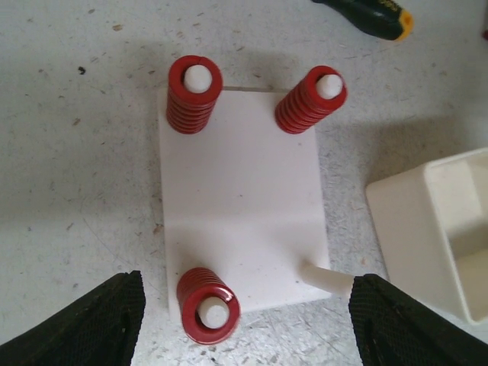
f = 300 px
Align with the screwdriver: left or right? Use a full sentence.
Answer: Horizontally, the screwdriver is offset from the gripper to the right.
How far in the gripper's pointing direction does the large red spring at (302,108) lie beyond the fingertips in centimeters? Use a full sentence.
Answer: The large red spring at (302,108) lies ahead of the gripper tips, along the gripper axis, by 12.8 cm.
Determine the axial distance between the fingertips and the white base plate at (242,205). [centimeters] Use a full sentence.
Answer: Depth-wise, along the approach, the white base plate lies in front of the fingers by 11.4 cm.
does the gripper need to shift left to line up with the large red spring at (302,108)
Return a boolean.
Answer: False
End effector frame, image vertical: up or down toward the large red spring at (302,108)? Use a full sentence.
Answer: From the wrist cam's viewpoint, getting the tool on the large red spring at (302,108) means going up.
State the up/down offset of the screwdriver from the gripper's pointing line in the end effector's frame. [centimeters] Use a full sentence.
Answer: In the tool frame, the up-or-down offset from the tool line to the screwdriver is 9.3 cm up.
Does the TCP fall short of the screwdriver after 40 cm along its heading? Return a boolean.
Answer: False
